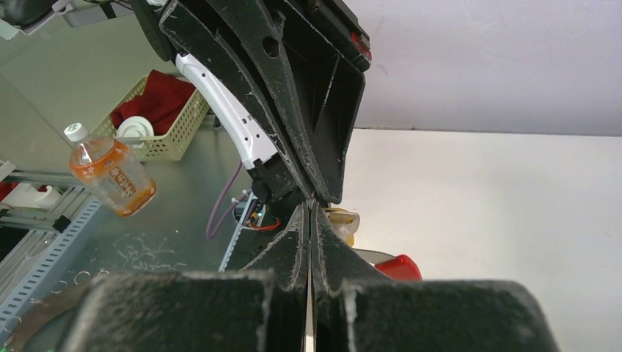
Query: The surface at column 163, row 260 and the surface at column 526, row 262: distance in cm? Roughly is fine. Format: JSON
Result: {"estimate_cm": 60}
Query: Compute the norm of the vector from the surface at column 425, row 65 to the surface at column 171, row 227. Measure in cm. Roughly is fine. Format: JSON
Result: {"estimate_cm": 61}
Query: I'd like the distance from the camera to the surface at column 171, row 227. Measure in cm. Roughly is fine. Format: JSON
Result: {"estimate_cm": 61}
